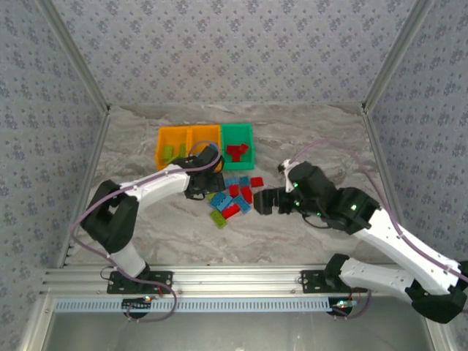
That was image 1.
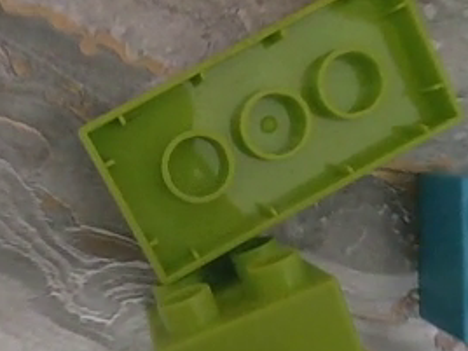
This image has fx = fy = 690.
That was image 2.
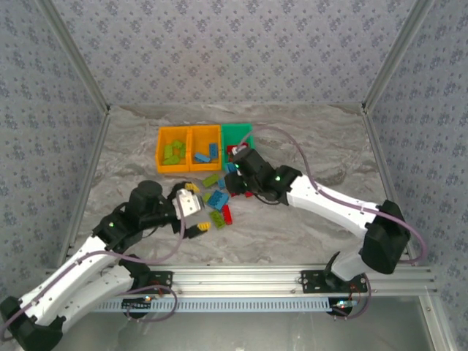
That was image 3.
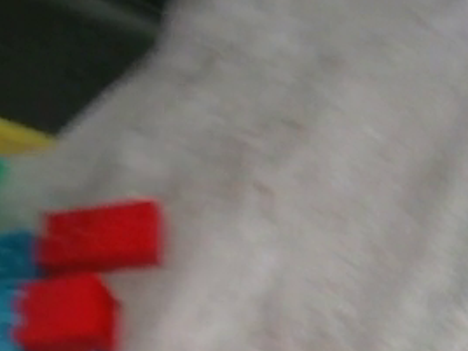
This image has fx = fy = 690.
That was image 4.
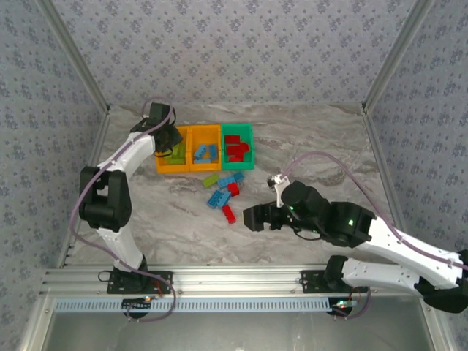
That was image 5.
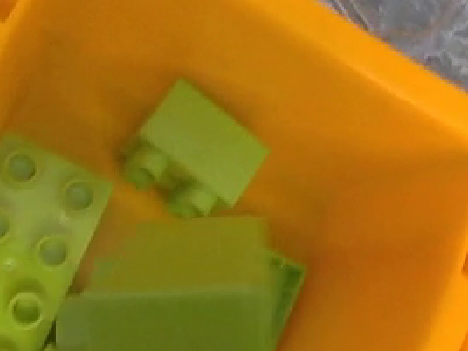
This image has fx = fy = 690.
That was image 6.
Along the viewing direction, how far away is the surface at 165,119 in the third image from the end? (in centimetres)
It's about 41.8 cm away.
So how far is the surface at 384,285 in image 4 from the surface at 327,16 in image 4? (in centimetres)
Close to 19.4 cm.
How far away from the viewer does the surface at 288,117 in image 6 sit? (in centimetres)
It's roughly 17.8 cm from the lens.
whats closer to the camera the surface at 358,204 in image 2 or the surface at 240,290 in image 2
The surface at 240,290 in image 2.
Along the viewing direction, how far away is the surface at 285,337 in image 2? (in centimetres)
Approximately 10.8 cm.
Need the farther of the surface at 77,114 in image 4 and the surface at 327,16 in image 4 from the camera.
The surface at 327,16 in image 4 is further.
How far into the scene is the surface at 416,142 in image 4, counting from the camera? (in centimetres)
Around 37.1 cm.
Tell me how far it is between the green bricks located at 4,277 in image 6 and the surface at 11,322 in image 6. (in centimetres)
roughly 1.2 cm
